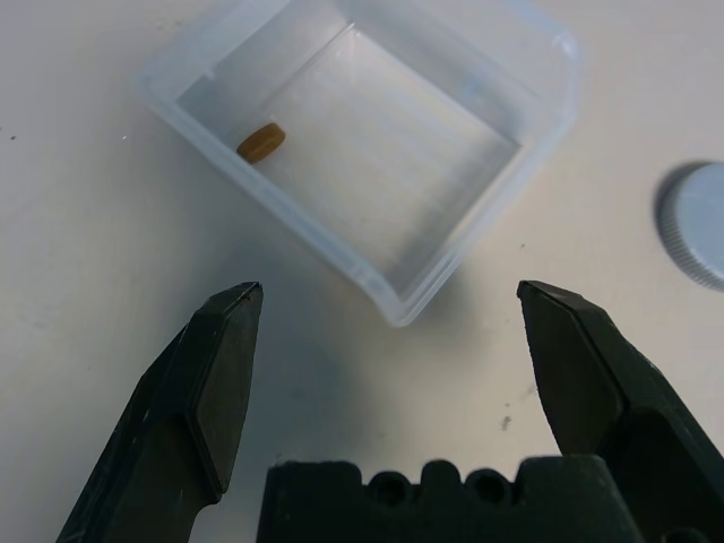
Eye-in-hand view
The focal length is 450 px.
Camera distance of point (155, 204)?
0.165m
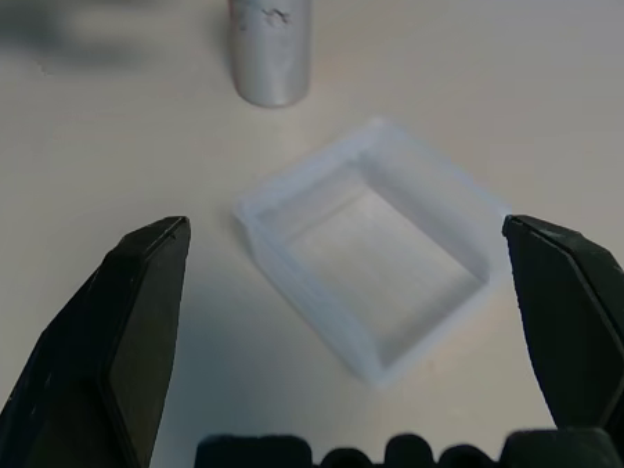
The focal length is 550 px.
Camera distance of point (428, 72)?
0.370m
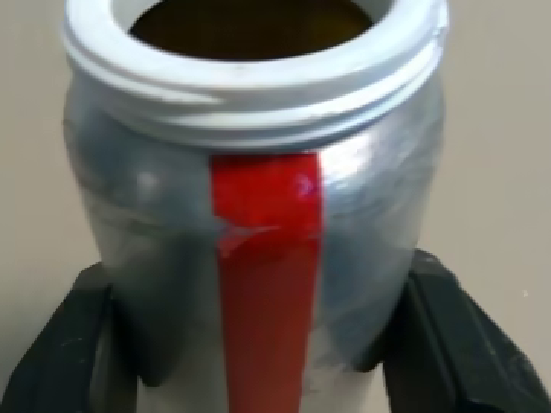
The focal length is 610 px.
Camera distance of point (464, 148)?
0.233m
